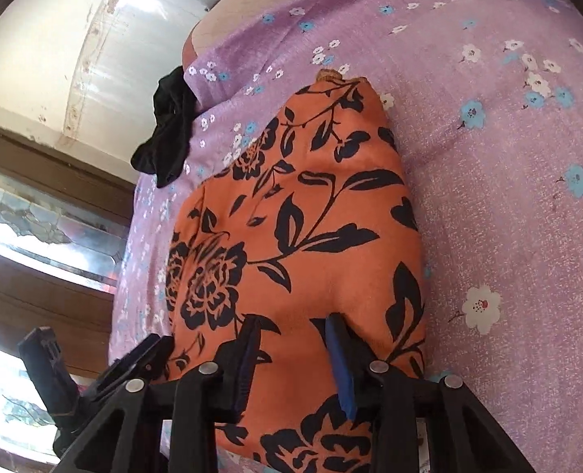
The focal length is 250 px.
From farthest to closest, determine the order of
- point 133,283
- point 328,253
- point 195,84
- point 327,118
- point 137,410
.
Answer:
point 133,283
point 195,84
point 327,118
point 328,253
point 137,410

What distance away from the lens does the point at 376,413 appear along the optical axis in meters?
0.058

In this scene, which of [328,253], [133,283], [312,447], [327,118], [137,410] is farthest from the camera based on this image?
[133,283]

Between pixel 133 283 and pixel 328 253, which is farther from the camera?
pixel 133 283

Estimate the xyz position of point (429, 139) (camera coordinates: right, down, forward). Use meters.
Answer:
(0.097, -0.071, 0.150)

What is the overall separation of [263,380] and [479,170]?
0.174 m

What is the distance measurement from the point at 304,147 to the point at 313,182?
0.036 metres

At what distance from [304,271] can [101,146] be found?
138.4cm

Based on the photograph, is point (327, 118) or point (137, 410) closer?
point (137, 410)

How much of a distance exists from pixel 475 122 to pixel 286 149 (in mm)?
143

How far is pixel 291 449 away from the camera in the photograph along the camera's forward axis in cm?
8.2

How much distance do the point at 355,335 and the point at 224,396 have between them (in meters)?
0.059

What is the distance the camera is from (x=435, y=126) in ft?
0.488

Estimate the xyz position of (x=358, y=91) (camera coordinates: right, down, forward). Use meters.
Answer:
(0.049, -0.109, 0.160)

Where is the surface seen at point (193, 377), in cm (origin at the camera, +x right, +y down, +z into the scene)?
(-3.1, 4.4, 6.6)

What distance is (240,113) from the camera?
397 mm

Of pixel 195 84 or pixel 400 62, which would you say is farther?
pixel 195 84

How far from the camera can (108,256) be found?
971mm

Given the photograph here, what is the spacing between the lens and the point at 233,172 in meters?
0.232

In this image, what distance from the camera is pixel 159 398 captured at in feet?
0.194

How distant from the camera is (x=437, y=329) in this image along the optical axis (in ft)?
0.359

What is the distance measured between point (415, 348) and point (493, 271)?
6.1 centimetres

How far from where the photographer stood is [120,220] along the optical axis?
3.467 ft
